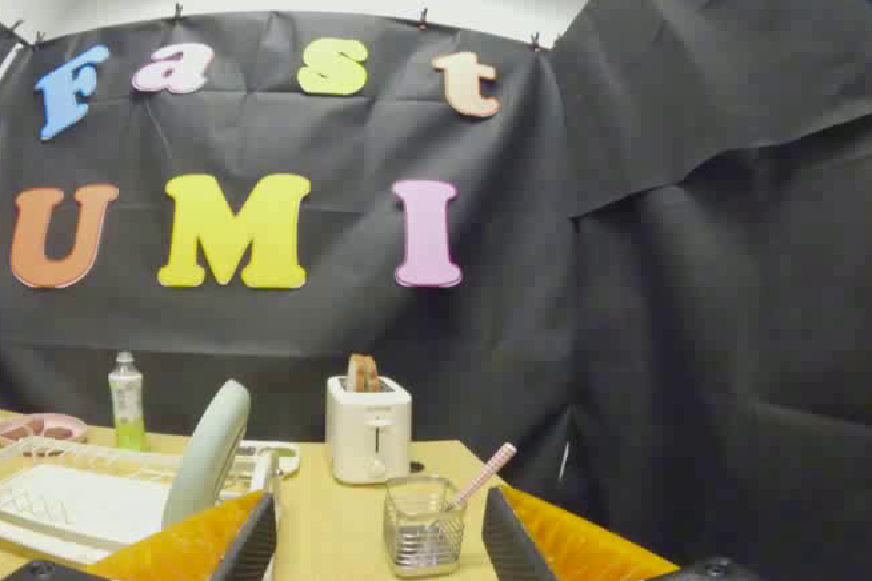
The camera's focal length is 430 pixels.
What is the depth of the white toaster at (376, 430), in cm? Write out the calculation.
Actual span ≈ 13.0 cm
Endpoints: (327, 430), (410, 430)
Apparent span = 410 − 327 = 83 px
Depth = focal length × actual span / apparent span = 430 × 13.0 / 83 = 67.3 cm
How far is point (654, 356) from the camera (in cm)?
78.0
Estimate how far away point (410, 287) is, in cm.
103.1
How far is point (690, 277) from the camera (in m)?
0.67
